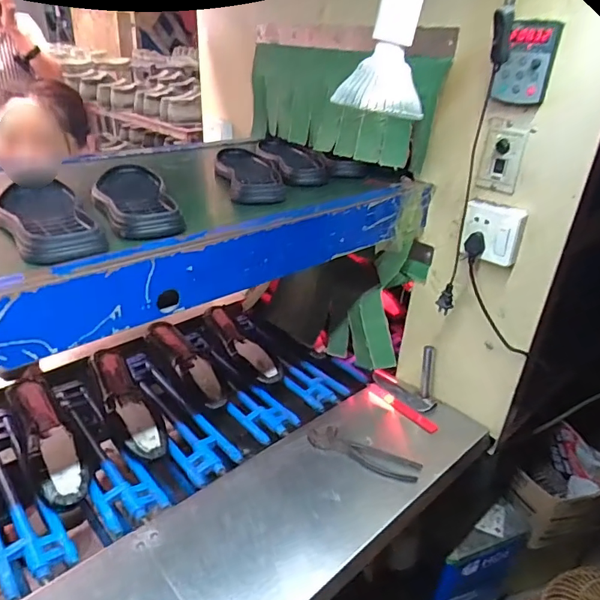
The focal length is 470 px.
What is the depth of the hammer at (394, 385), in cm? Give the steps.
Edge pixels: (426, 346), (425, 413)
Actual size across the view ≈ 13.5 cm
Size in the image = √((426 − 425)² + (413 − 346)²) = 67 px
Depth = focal length × actual size / size in the image = 470 × 13.5 / 67 = 94.7 cm
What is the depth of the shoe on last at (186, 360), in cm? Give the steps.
Edge pixels: (151, 324), (225, 403)
Actual size across the view ≈ 23.1 cm
Size in the image = √((225 − 151)² + (403 − 324)²) = 108 px
Depth = focal length × actual size / size in the image = 470 × 23.1 / 108 = 100.5 cm
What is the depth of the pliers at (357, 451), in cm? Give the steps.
Edge pixels: (310, 430), (418, 478)
Actual size across the view ≈ 20.4 cm
Size in the image = √((418 − 310)² + (478 − 430)²) = 118 px
Depth = focal length × actual size / size in the image = 470 × 20.4 / 118 = 81.3 cm
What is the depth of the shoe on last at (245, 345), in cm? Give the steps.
Edge pixels: (207, 311), (276, 382)
Actual size across the view ≈ 23.0 cm
Size in the image = √((276 − 207)² + (382 − 311)²) = 99 px
Depth = focal length × actual size / size in the image = 470 × 23.0 / 99 = 109.2 cm
